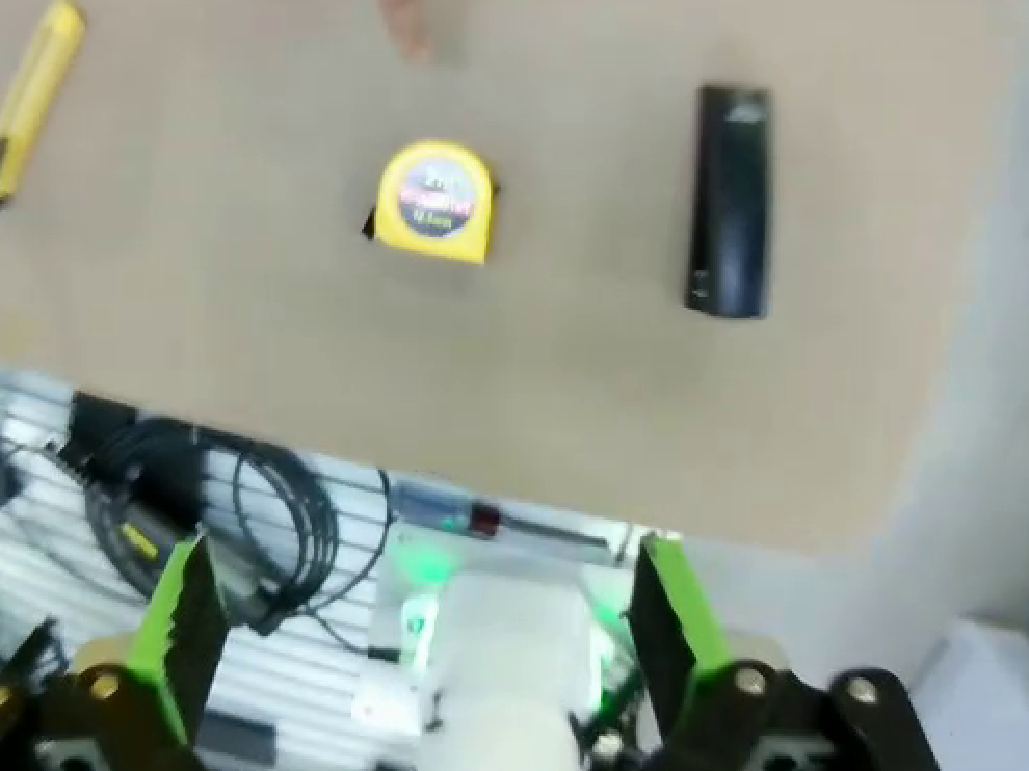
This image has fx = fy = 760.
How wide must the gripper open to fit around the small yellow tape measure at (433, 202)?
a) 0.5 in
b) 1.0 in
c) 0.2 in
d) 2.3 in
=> d
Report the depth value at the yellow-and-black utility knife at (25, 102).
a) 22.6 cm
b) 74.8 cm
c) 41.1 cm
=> c
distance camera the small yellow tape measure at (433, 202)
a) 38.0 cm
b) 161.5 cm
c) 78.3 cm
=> a
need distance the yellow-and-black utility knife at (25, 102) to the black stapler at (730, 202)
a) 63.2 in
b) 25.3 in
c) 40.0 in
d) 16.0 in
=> d
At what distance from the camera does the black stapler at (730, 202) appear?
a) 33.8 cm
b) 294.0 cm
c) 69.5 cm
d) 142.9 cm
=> a
